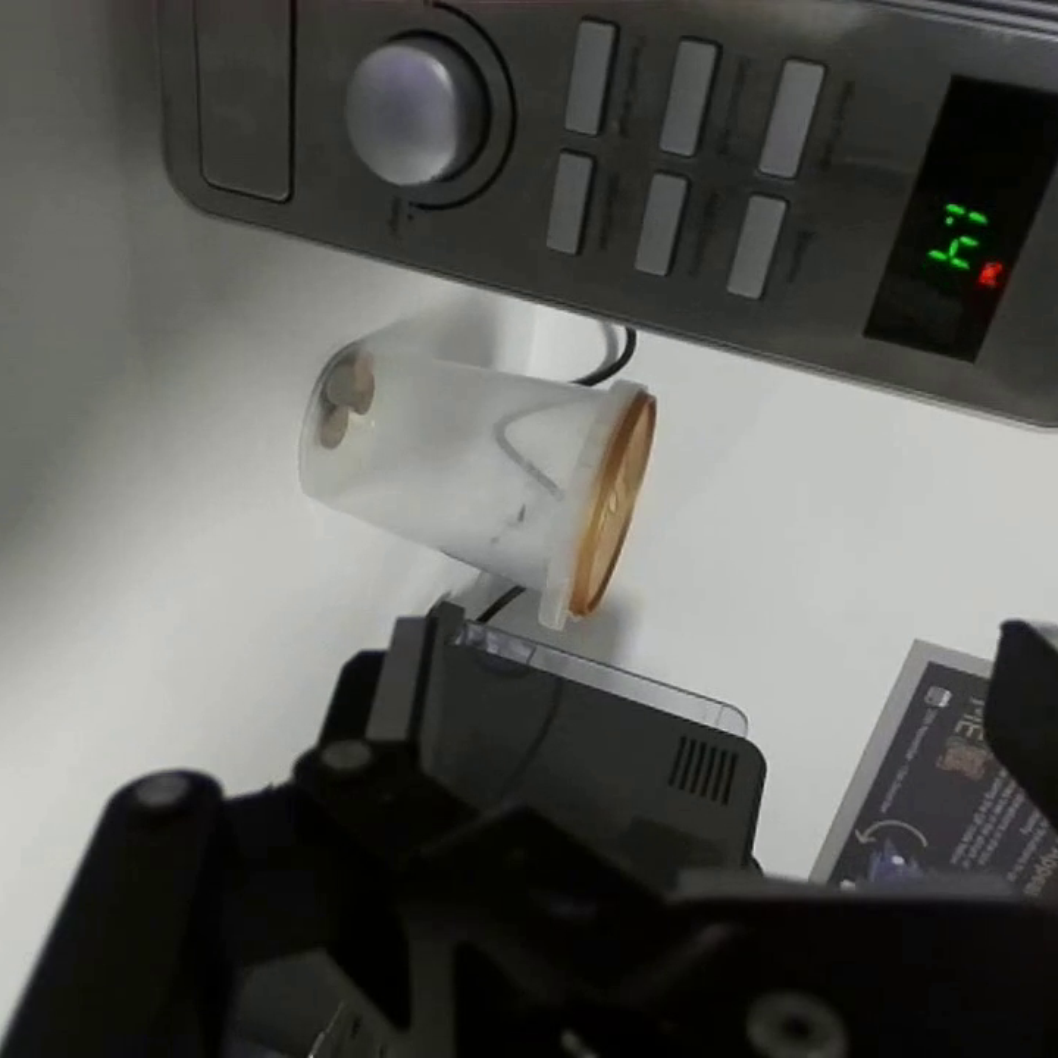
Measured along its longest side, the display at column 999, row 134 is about 5.3 cm.
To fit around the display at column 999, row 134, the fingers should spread 2.4 cm.
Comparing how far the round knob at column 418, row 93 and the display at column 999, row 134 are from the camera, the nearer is the display.
